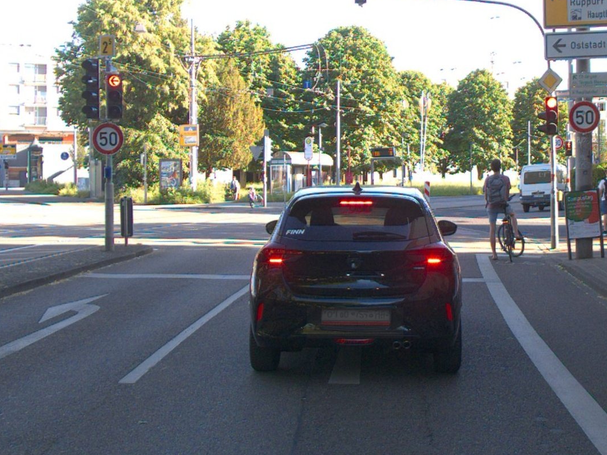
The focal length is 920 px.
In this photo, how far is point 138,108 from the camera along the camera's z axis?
59736 mm

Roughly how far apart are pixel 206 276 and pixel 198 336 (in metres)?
5.36

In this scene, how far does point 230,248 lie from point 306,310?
13.1m

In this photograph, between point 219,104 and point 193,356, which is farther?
point 219,104

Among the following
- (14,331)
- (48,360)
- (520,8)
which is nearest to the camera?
(48,360)

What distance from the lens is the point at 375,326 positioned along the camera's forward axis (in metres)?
6.85

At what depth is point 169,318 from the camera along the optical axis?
1029cm

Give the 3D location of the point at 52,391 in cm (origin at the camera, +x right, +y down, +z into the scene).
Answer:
(-178, 111, 688)

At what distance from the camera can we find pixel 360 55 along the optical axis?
75.1 meters

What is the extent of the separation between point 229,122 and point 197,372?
5618 centimetres

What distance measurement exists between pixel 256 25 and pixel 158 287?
6647 centimetres

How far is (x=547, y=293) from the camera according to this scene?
12.3 meters

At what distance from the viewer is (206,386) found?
7.00m

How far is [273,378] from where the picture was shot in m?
7.05

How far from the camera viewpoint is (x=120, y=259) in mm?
16667

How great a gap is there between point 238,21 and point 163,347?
232 feet

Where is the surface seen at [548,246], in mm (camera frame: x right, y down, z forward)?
(5598, 430, 20767)

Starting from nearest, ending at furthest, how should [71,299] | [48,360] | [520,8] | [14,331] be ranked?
1. [48,360]
2. [14,331]
3. [71,299]
4. [520,8]

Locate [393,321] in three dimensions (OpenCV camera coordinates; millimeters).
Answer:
(669, 665, 6872)

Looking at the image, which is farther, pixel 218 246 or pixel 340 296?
pixel 218 246

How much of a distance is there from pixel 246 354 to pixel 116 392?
1551 millimetres

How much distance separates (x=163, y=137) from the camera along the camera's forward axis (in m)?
61.5
